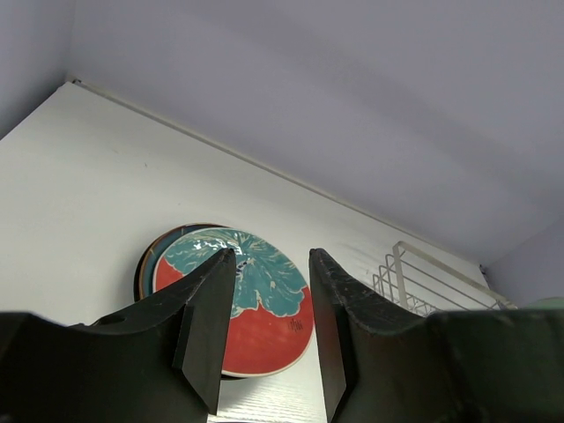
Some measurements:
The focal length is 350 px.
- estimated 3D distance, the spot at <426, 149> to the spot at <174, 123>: 54.8 centimeters
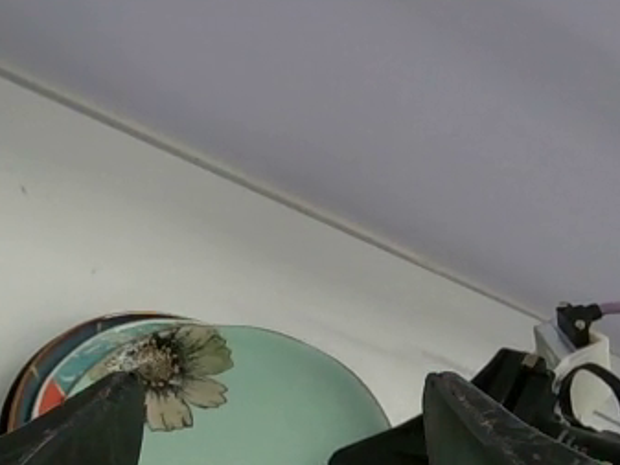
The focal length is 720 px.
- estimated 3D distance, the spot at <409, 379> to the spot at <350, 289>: 11.2 centimeters
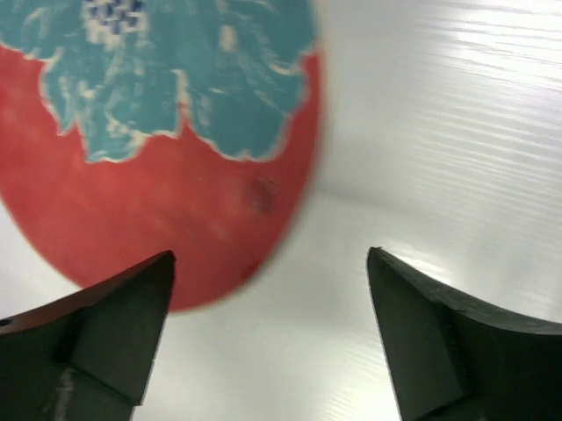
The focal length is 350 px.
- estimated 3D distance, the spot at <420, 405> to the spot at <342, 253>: 10.9 centimeters
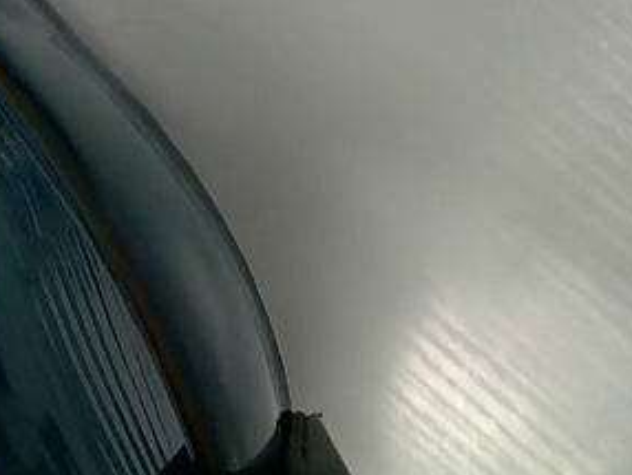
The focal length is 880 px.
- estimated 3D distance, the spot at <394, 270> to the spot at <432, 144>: 3.0 centimeters
